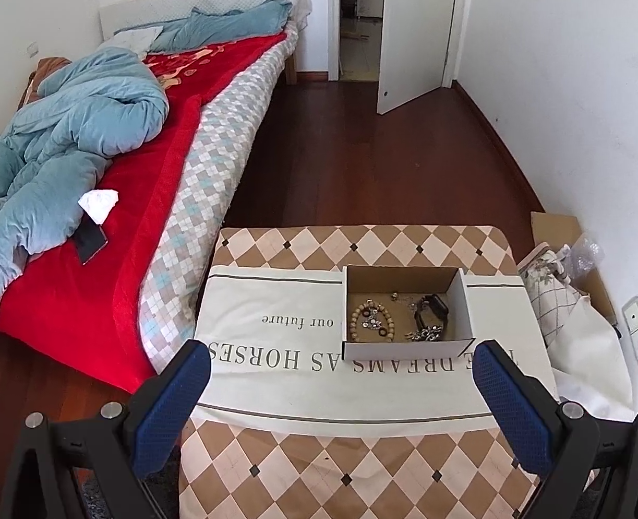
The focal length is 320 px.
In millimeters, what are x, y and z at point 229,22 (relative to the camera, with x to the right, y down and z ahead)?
(-553, -1377, 1454)

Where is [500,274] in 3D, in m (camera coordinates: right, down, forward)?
(0.333, 0.030, 0.523)

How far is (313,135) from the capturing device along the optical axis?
1.630 metres

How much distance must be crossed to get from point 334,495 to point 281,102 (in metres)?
2.073

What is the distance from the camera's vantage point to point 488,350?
0.312ft

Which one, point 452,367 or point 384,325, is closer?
point 452,367

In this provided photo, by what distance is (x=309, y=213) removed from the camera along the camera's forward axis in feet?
4.156

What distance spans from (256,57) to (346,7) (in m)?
3.722

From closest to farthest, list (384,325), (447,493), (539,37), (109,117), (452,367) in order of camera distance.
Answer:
(447,493), (452,367), (384,325), (109,117), (539,37)

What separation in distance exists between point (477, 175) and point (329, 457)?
1.457 m

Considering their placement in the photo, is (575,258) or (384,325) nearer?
(384,325)

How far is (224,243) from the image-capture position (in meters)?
0.593

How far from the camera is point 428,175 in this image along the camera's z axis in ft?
4.588

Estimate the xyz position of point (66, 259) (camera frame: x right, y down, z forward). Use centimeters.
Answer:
(-52.3, 0.5, 51.0)

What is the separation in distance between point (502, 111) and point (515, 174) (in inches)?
15.55

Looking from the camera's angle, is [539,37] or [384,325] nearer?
[384,325]

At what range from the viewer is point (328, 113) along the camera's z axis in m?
1.787

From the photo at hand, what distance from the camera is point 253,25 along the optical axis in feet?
4.675

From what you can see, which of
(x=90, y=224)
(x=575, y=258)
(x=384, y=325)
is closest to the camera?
(x=384, y=325)

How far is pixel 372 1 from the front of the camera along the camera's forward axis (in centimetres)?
350.7

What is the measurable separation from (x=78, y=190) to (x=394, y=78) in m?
1.697

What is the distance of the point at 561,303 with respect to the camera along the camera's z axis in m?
0.727

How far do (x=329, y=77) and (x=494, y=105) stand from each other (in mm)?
1208
